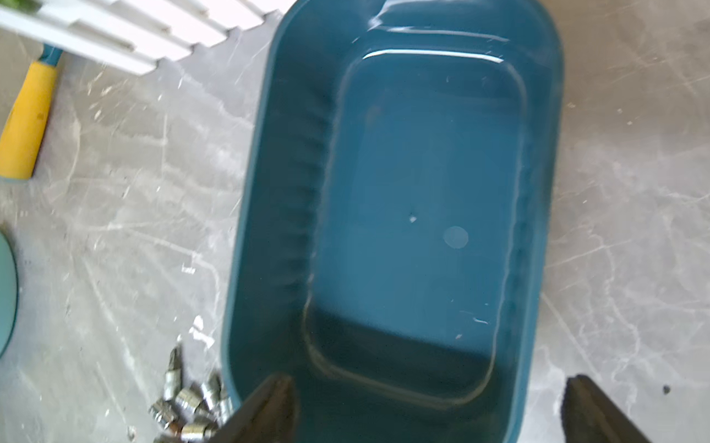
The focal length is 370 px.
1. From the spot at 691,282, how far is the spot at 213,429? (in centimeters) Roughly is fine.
~34 centimeters.
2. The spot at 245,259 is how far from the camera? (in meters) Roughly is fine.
~0.24 meters.
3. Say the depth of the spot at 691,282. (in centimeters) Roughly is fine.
~19 centimeters.
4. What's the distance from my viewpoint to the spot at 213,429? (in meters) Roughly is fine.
~0.31 meters.
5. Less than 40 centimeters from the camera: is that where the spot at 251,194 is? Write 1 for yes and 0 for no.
1
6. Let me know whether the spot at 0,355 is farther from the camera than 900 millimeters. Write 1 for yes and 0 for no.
0
